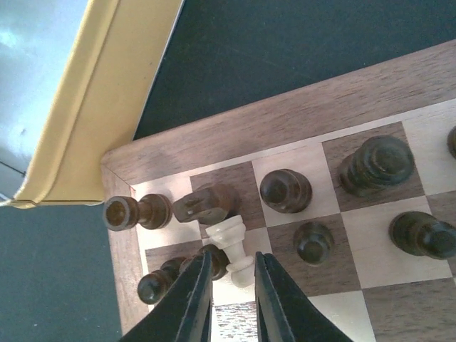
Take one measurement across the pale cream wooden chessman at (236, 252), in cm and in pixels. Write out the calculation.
Actual size ≈ 2.9 cm
Opposite edges: (222, 221), (251, 284)
Size in pixels = √((251 − 222)² + (284 − 221)²) = 69 px
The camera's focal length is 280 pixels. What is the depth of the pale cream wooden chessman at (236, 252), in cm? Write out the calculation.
Depth = focal length × actual size ÷ size in pixels = 280 × 2.9 ÷ 69 = 11.8 cm
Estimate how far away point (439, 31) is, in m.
0.128
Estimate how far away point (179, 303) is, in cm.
6.0
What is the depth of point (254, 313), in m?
0.117
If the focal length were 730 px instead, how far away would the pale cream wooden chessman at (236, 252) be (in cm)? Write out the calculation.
Depth = focal length × actual size ÷ size in pixels = 730 × 2.9 ÷ 69 = 30.7 cm
